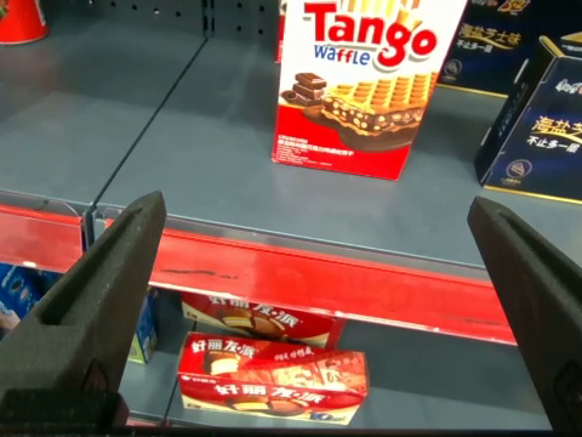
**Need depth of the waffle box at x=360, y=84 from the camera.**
25.6 centimetres.

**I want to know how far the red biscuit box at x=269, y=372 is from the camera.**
50.6 centimetres.

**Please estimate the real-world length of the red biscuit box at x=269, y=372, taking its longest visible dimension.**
24.5 centimetres.

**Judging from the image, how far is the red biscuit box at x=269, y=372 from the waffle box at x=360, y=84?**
38.7 centimetres.

